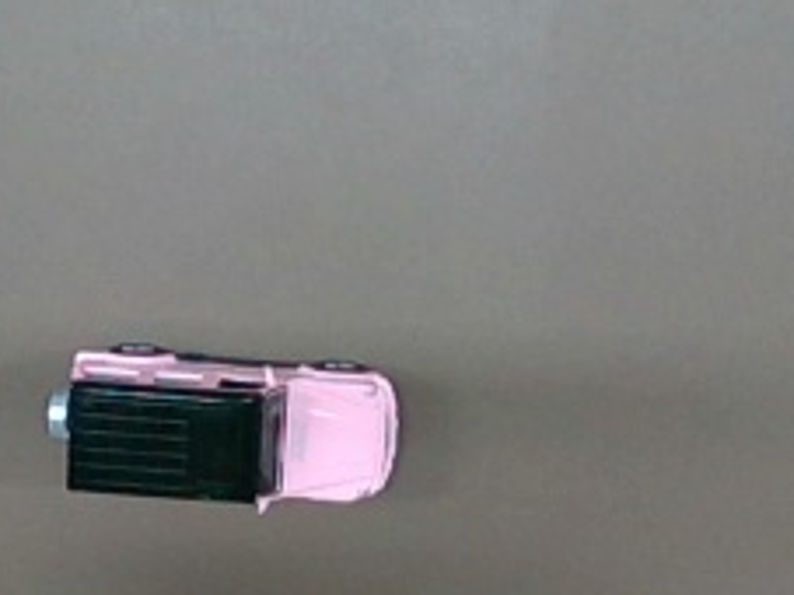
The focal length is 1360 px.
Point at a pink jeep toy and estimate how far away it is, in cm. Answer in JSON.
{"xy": [197, 428], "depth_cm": 49.2}
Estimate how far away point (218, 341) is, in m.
0.54
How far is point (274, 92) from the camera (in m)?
0.53
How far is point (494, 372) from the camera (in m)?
0.54
